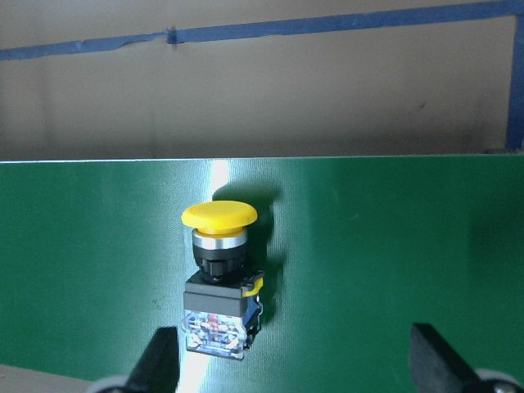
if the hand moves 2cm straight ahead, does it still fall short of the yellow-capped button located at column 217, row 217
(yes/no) yes
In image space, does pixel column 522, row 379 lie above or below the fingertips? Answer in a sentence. In the 2D image, pixel column 522, row 379 is below the fingertips.
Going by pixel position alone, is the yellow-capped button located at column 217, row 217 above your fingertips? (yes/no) Yes.
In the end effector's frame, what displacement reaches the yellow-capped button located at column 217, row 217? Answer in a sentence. Measured from the fingertips in the gripper's frame, the yellow-capped button located at column 217, row 217 lies 1.4in left, 1.7in up and 1.5in forward.
